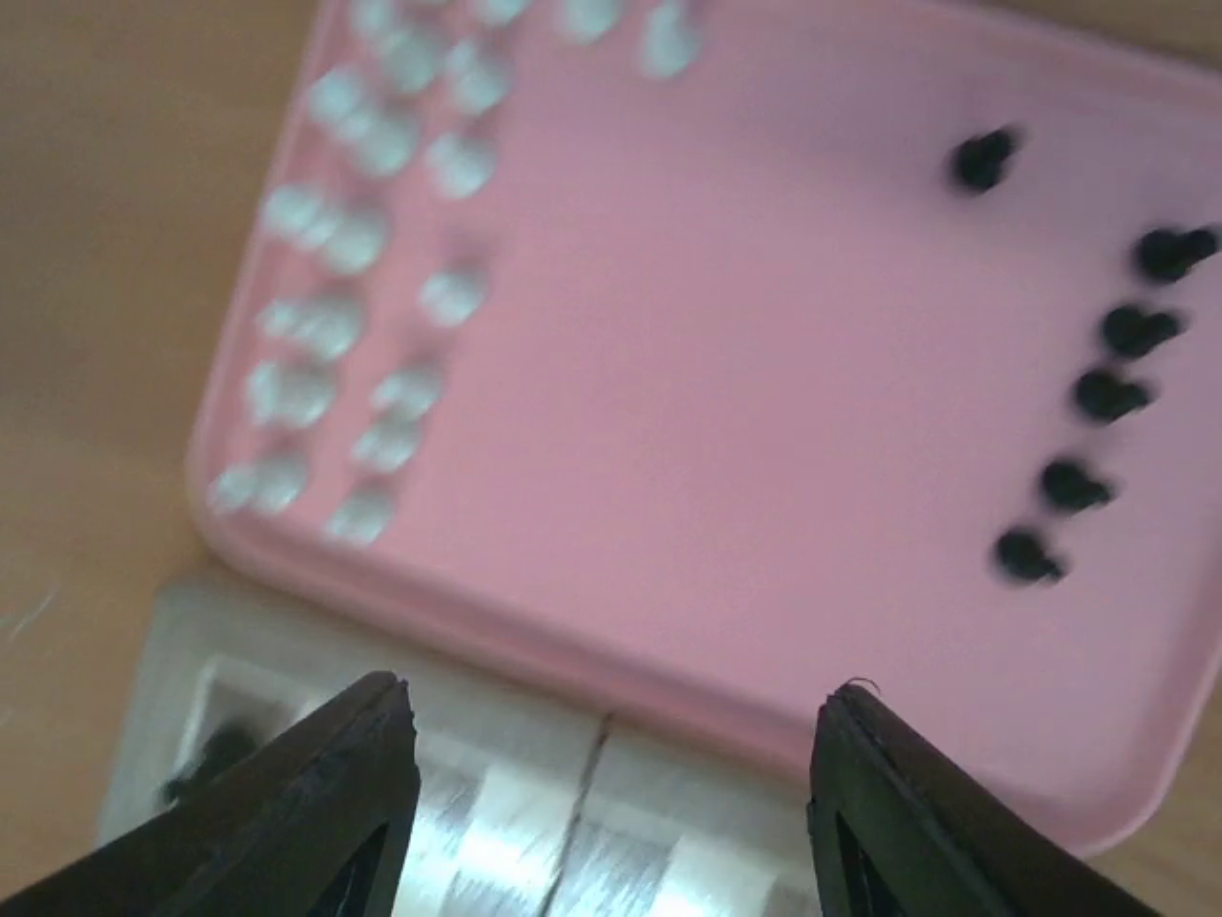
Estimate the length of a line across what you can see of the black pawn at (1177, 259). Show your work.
Physical span ≈ 1.4 cm
Endpoints: (1177, 232), (1177, 281)
Span in pixels = 281 - 232 = 49 px
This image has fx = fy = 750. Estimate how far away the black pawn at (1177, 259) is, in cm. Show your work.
Distance from the camera = focal length × physical span / span in pixels = 750 × 1.4 / 49 = 21.4 cm
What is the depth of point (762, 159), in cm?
22.4
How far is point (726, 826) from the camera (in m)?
0.212
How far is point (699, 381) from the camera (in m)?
0.228
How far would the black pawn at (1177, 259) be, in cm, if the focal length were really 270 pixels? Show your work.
Distance from the camera = focal length × physical span / span in pixels = 270 × 1.4 / 49 = 7.7 cm
